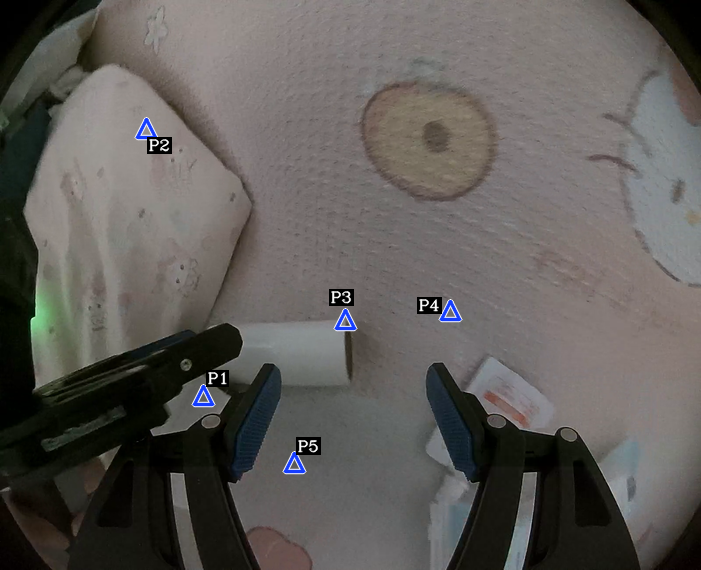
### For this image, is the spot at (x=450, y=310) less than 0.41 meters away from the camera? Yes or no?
Yes.

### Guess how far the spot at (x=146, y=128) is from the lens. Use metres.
0.147

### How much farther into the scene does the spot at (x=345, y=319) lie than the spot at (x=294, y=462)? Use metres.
0.043

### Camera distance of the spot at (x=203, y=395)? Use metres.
0.158

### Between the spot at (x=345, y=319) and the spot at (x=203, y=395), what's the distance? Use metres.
0.115

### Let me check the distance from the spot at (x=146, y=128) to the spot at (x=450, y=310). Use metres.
0.285

